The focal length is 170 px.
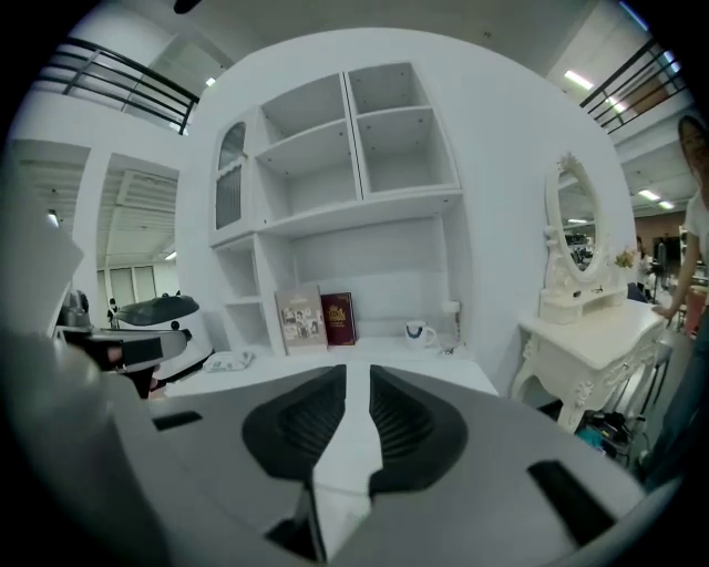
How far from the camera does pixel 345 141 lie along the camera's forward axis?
0.538m

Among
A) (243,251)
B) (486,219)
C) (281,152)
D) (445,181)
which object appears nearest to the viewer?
(486,219)

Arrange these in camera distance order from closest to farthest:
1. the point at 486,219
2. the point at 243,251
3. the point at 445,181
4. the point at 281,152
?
1. the point at 486,219
2. the point at 445,181
3. the point at 281,152
4. the point at 243,251

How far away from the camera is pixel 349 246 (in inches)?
29.27

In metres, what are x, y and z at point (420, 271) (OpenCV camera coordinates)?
(0.269, -0.050, 0.693)

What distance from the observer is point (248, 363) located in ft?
1.848

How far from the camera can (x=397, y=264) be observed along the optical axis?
0.710m

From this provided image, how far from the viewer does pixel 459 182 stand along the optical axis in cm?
39.3

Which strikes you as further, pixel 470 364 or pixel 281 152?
pixel 281 152

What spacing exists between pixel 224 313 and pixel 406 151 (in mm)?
1105

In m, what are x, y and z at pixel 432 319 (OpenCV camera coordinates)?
(0.335, 0.162, 0.704)

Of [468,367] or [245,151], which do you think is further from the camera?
[245,151]

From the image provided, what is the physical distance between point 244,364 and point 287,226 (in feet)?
1.833

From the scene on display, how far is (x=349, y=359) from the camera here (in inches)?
23.34

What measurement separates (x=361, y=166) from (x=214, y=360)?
0.879 metres

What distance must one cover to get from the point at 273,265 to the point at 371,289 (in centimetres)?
43.5

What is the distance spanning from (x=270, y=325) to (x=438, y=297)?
0.705 meters

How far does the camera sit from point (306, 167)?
0.678m

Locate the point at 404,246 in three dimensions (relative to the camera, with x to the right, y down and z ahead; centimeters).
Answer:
(20.2, -15.9, 69.4)

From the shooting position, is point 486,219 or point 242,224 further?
point 242,224

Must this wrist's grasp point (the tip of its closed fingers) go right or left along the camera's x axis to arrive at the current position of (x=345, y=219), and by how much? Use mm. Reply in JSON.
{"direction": "left", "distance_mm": 40}

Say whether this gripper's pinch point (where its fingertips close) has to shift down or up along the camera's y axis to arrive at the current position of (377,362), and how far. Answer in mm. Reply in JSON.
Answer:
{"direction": "down", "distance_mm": 219}

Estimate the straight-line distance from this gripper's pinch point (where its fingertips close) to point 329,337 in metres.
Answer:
0.653

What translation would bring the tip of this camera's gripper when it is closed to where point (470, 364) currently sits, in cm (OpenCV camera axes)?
(35.9, 20.2, 32.9)

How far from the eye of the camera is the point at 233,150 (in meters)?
0.532

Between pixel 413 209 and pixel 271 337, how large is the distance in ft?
2.356

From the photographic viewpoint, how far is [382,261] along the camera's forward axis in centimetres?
72.2
